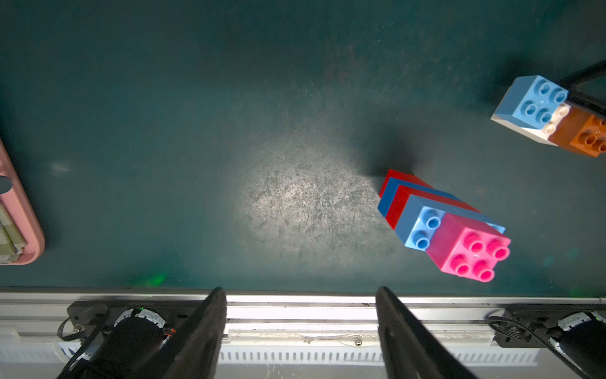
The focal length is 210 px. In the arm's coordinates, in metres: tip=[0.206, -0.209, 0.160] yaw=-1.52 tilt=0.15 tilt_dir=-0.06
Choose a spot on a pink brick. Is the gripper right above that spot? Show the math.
Pink brick: at (466, 249)
Spot straight below the gripper: (298, 188)
Error right in the picture ≈ 0.102 m
Error up in the picture ≈ 0.001 m
Picture right, in the arm's axes = (cos(yaw), sin(yaw)) = (cos(-1.52), sin(-1.52)) = (0.051, -0.999)
Picture up, in the arm's axes = (-sin(yaw), cos(yaw)) = (0.999, 0.051)
Move = error right · picture right + error up · picture up = 0.102 · (0.051, -0.999) + 0.001 · (0.999, 0.051) = (0.006, -0.102) m
Target = tip + move = (0.206, -0.209) + (0.006, -0.102) = (0.212, -0.311) m
Length of the move = √(0.006² + (-0.102)²) = 0.102 m
Lined up (within 0.02 m)? 0.102 ≥ 0.02, so no
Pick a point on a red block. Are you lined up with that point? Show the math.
Red block: at (405, 191)
Spot straight below the gripper: (298, 188)
Error right in the picture ≈ 0.084 m
Error up in the picture ≈ 0.019 m
Picture right, in the arm's axes = (cos(yaw), sin(yaw)) = (cos(-1.52), sin(-1.52)) = (0.051, -0.999)
Picture up, in the arm's axes = (-sin(yaw), cos(yaw)) = (0.999, 0.051)
Move = error right · picture right + error up · picture up = 0.084 · (0.051, -0.999) + 0.019 · (0.999, 0.051) = (0.023, -0.083) m
Target = tip + move = (0.206, -0.209) + (0.023, -0.083) = (0.229, -0.292) m
Length of the move = √(0.023² + (-0.083)²) = 0.086 m
Lined up (within 0.02 m)? 0.086 ≥ 0.02, so no
